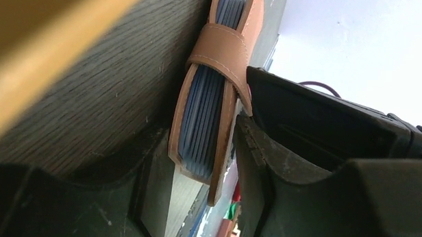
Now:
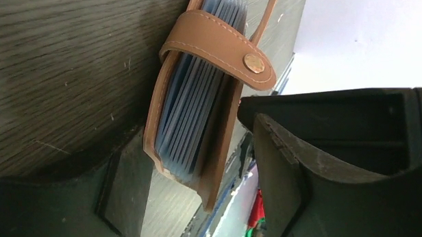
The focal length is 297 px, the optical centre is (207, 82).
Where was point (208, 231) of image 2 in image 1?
[205, 212]
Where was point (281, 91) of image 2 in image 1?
[267, 69]
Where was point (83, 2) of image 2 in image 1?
[135, 14]
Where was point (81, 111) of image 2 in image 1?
[126, 119]
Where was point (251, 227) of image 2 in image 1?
[234, 202]
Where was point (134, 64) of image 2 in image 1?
[166, 67]
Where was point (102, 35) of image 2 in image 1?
[145, 43]
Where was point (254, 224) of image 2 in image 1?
[237, 200]
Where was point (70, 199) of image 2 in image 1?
on the gripper
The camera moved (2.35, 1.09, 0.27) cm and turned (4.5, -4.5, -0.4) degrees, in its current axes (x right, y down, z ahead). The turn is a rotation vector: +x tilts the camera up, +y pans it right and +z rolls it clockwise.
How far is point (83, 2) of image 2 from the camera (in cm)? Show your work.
In image 1: (135, 14)
Lens distortion: small
Without the rotation = (135, 14) rotated by (-4.5, 4.5, 0.4) degrees = (161, 39)
Disparity in x = 161 - 83 = 78 px
Pixels from centre = 161 - 207 = -46 px
Depth = (focal length · move right - pixels from centre · move ahead) / disparity = (297 · 2.35 - (-46) · 0.27) / 78 = (697.95 - (-12.42)) / 78 = 710.37 / 78 = 9.1 cm
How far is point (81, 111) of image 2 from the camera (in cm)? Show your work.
In image 1: (126, 119)
Lens distortion: small
Without the rotation = (126, 119) rotated by (-4.5, 4.5, 0.4) degrees = (149, 142)
Disparity in x = 149 - 81 = 68 px
Pixels from centre = 149 - 207 = -58 px
Depth = (focal length · move right - pixels from centre · move ahead) / disparity = (297 · 2.35 - (-58) · 0.27) / 68 = (697.95 - (-15.66)) / 68 = 713.61 / 68 = 10.5 cm
